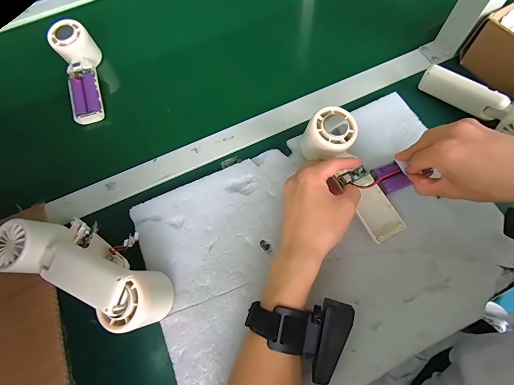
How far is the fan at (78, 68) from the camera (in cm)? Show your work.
Opposite edges: (65, 19), (99, 121)
True span ≈ 16.6 cm
Apparent span = √((99 − 65)² + (121 − 19)²) = 108 px
Focal length ≈ 280 px
Distance from the camera = focal length × true span ÷ apparent span = 280 × 16.6 ÷ 108 = 43.0 cm
